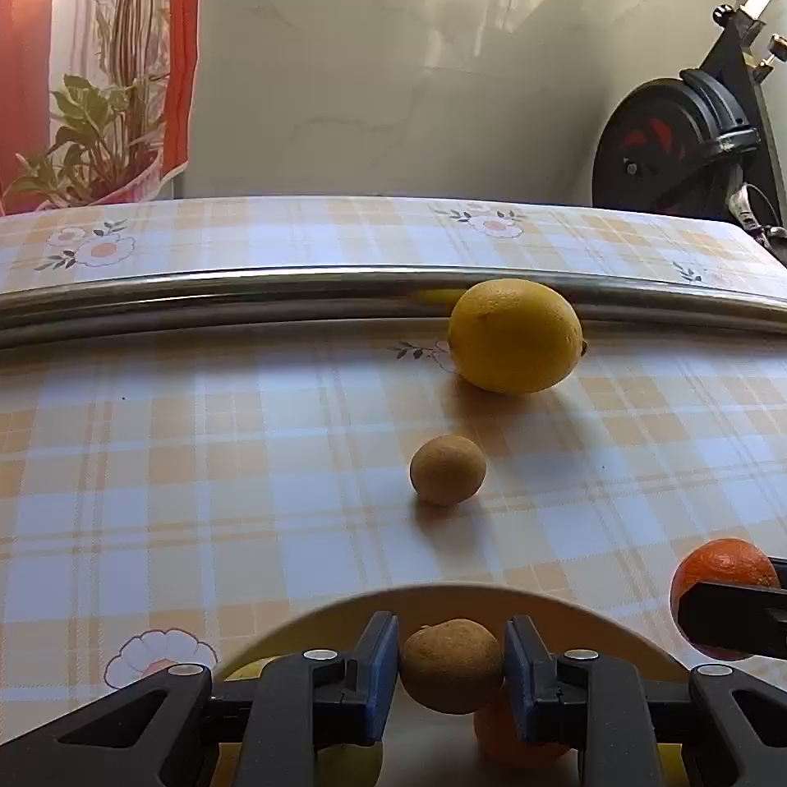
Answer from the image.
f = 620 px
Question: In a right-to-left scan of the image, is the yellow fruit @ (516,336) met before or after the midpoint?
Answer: before

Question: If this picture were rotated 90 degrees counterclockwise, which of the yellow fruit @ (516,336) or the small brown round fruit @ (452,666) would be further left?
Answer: the yellow fruit

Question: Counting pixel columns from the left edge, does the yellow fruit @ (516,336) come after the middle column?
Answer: yes

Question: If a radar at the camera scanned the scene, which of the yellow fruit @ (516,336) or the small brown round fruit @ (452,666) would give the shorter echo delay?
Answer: the small brown round fruit

